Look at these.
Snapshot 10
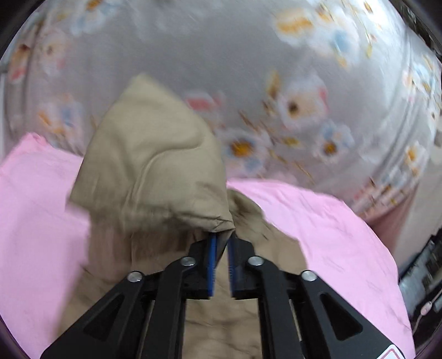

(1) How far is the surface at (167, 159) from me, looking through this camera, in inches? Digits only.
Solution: 4.3
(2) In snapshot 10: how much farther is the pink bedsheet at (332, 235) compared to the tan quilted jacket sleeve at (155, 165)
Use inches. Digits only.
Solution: 15.4
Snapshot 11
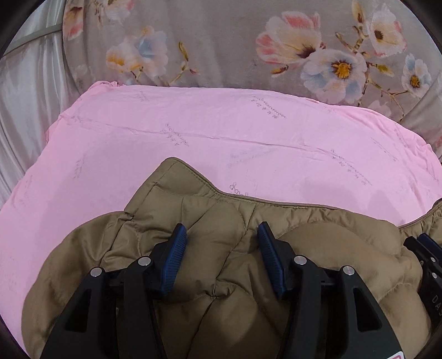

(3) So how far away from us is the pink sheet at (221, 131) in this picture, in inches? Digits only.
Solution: 12.8
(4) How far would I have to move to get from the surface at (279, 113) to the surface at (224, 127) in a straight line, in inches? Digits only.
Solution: 5.4
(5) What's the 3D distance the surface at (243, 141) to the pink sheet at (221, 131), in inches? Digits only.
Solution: 1.9
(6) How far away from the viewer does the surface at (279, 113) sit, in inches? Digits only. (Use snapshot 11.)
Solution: 14.0
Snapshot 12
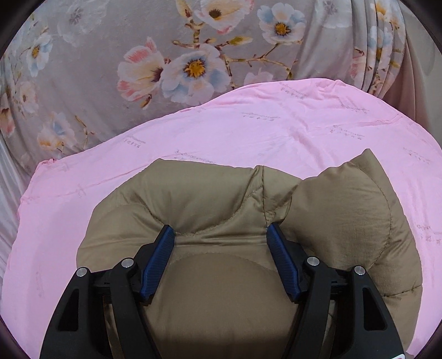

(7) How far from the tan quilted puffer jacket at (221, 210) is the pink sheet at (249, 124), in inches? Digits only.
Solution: 12.6
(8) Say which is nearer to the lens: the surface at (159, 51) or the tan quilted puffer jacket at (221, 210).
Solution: tan quilted puffer jacket at (221, 210)
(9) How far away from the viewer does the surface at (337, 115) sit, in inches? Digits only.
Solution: 14.5
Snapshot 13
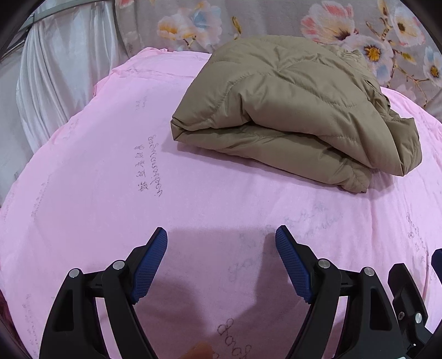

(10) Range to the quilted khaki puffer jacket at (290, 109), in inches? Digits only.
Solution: 4.4
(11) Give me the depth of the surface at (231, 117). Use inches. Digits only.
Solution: 5.5
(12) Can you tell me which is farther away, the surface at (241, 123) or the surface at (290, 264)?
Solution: surface at (241, 123)
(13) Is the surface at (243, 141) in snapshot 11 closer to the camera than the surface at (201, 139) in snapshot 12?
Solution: Yes
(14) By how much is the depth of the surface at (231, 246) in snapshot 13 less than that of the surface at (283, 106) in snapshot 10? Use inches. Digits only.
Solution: 11.9
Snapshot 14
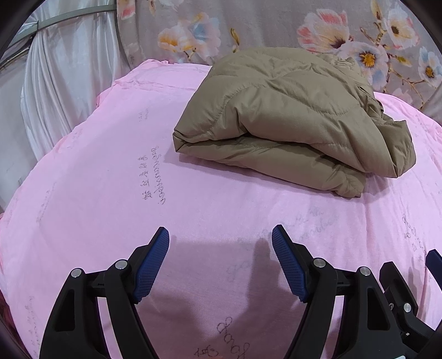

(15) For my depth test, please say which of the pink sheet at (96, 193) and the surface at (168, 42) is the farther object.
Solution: surface at (168, 42)
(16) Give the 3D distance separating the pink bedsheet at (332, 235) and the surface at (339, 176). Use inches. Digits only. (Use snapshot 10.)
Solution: 9.3
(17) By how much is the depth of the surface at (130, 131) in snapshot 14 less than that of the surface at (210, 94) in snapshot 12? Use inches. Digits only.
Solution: 9.6
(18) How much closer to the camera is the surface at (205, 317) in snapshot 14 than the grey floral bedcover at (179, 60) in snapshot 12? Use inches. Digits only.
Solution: 13.1
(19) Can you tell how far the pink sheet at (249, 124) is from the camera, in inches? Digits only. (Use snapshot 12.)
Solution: 15.6
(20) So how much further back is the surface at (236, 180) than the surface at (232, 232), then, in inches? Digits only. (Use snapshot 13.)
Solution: 1.3
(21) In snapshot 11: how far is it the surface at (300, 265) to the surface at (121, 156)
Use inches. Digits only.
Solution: 12.7
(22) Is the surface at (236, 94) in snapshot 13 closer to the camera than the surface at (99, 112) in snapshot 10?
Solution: Yes
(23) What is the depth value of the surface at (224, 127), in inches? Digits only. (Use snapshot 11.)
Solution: 13.1
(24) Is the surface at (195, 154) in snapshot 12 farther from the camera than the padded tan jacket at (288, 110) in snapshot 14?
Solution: Yes
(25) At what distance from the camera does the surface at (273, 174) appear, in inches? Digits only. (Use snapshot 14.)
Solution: 6.4
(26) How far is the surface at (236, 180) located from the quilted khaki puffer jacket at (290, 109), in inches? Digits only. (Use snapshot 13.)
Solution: 3.1
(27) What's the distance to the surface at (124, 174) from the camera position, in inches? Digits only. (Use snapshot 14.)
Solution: 7.8
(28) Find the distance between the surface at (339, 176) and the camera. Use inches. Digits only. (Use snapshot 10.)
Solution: 22.5
